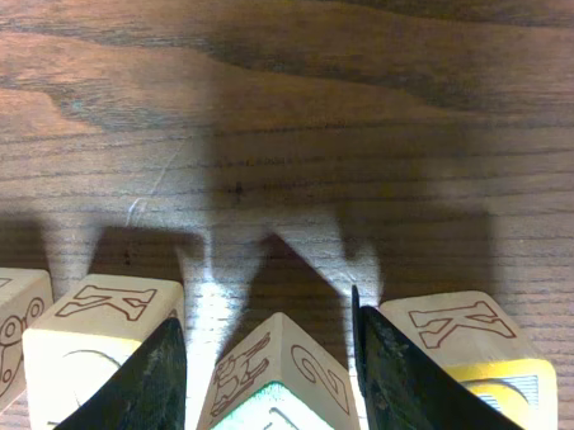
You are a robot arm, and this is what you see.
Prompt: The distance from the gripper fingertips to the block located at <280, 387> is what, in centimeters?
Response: 1.0 centimeters

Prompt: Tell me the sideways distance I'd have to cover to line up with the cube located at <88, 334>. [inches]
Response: Left: 1.5 inches

